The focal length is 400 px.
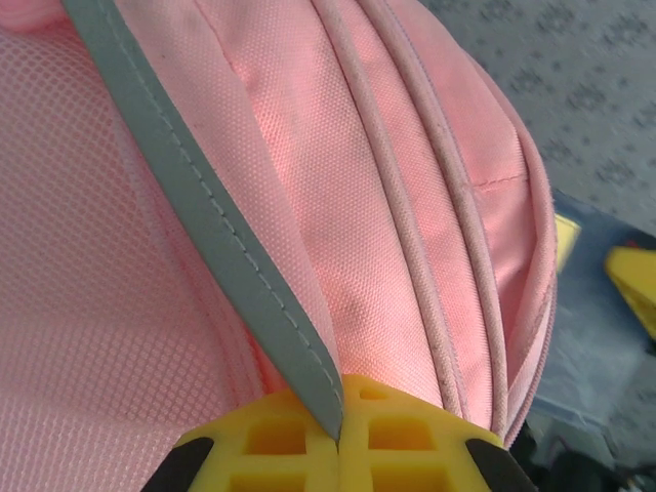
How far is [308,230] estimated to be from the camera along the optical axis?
0.099 metres

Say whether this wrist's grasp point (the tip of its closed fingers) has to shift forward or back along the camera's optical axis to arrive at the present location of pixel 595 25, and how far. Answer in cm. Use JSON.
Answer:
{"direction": "forward", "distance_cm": 42.4}

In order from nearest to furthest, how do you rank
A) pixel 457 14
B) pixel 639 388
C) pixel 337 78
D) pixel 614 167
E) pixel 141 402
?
1. pixel 141 402
2. pixel 337 78
3. pixel 614 167
4. pixel 457 14
5. pixel 639 388

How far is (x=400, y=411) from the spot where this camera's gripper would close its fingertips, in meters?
0.024

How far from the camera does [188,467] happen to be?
0.185 feet

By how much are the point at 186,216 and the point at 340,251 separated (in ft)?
0.146

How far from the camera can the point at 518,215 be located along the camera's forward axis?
0.142 metres

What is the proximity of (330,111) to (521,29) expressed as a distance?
60.9cm

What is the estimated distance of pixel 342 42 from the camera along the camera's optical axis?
0.109 metres

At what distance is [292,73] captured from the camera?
102 millimetres

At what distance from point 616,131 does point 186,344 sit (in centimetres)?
65.6

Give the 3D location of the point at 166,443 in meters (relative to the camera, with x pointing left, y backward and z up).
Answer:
(0.037, -0.089, -0.044)

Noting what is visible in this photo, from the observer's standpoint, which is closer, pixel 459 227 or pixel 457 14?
pixel 459 227

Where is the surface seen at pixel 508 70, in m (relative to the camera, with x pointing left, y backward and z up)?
(-0.269, -0.610, 0.270)

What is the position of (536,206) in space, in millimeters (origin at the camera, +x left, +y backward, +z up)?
(-73, -144, 14)

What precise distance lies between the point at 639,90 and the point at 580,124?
0.076 metres

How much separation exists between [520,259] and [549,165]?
1.897 ft

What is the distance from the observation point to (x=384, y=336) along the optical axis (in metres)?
0.101

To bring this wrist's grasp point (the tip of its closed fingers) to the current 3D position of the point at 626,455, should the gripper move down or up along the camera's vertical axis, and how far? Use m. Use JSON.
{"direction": "down", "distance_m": 0.359}

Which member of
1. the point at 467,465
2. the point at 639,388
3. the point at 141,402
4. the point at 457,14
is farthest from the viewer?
the point at 639,388

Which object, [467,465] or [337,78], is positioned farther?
[337,78]

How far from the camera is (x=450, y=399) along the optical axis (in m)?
0.109

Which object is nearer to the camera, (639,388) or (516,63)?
(516,63)

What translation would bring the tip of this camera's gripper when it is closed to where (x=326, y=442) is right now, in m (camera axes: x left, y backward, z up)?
(0.002, 0.031, 0.005)

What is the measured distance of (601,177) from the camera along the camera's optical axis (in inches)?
23.24

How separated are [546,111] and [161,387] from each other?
0.669 m

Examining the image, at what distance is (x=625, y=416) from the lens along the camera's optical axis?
722 mm
